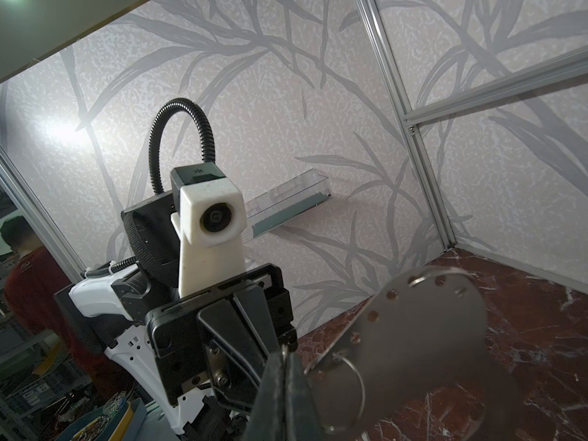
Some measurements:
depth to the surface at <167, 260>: 22 cm
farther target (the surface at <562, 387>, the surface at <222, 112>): The surface at <222, 112>
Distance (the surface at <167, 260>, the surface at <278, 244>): 56 cm
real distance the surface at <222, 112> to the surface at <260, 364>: 68 cm
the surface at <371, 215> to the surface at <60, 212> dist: 90 cm
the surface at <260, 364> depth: 13 cm
